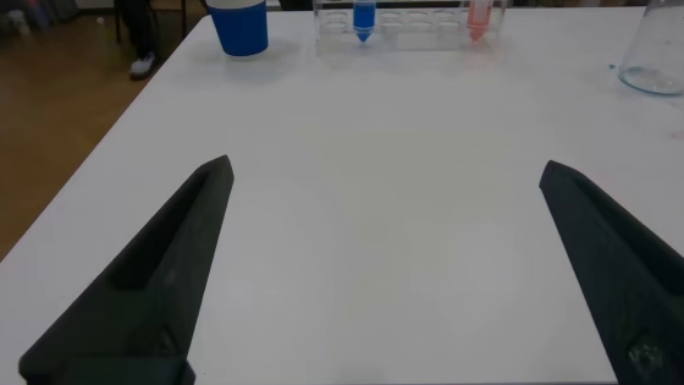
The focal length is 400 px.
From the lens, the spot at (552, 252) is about 0.273 metres away.
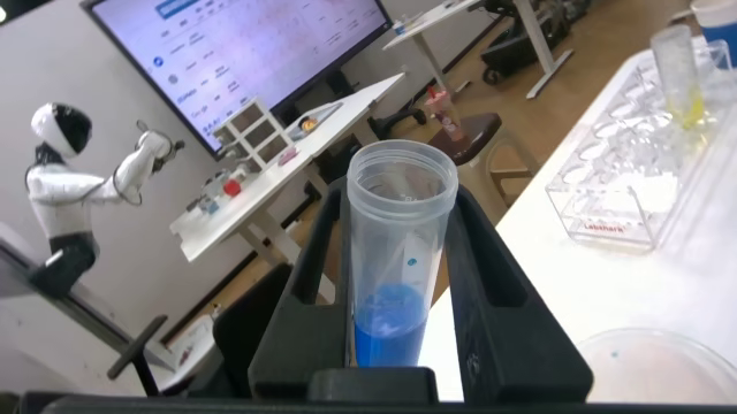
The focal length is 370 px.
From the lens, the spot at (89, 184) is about 1.327 metres away.
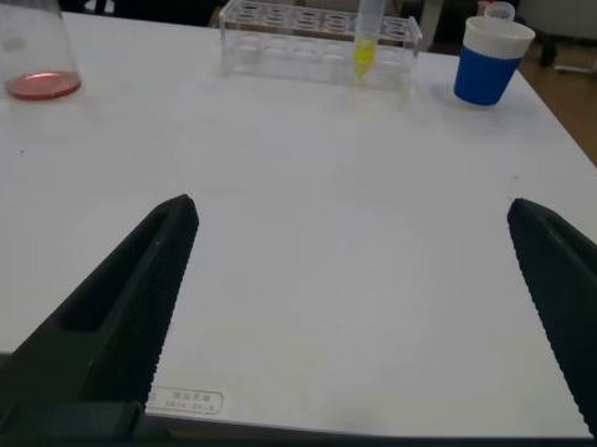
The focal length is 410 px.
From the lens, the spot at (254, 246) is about 0.305 metres away.
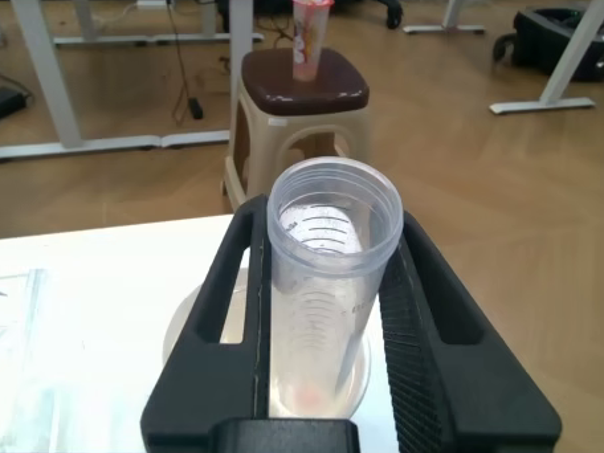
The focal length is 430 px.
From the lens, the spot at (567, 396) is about 1.031 metres away.
